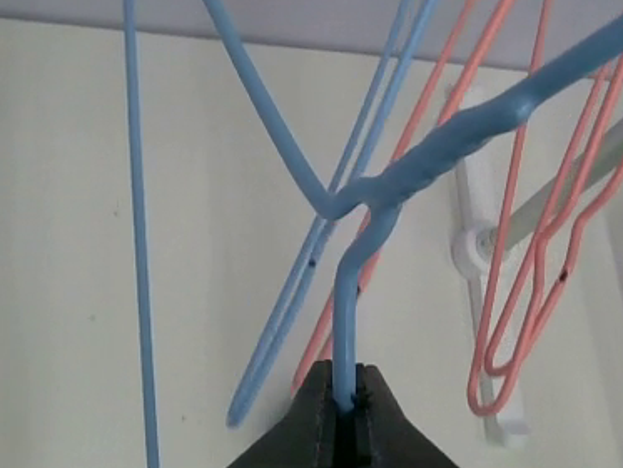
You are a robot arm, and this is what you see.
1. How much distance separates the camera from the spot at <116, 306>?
529mm
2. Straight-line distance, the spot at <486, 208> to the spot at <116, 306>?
354mm
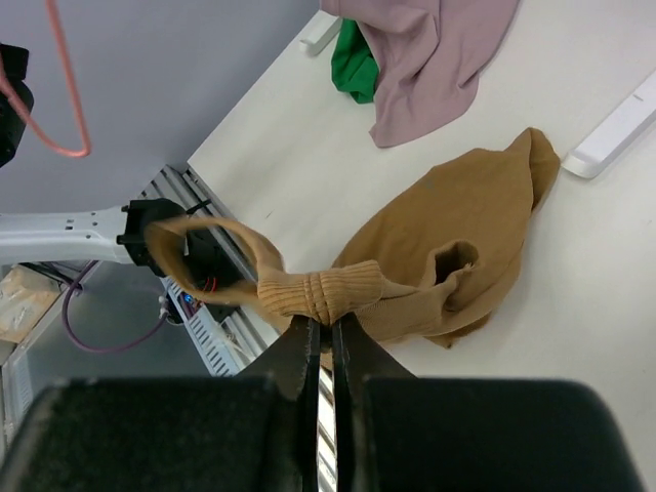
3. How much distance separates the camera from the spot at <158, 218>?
514mm
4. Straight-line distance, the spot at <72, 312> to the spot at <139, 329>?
232mm
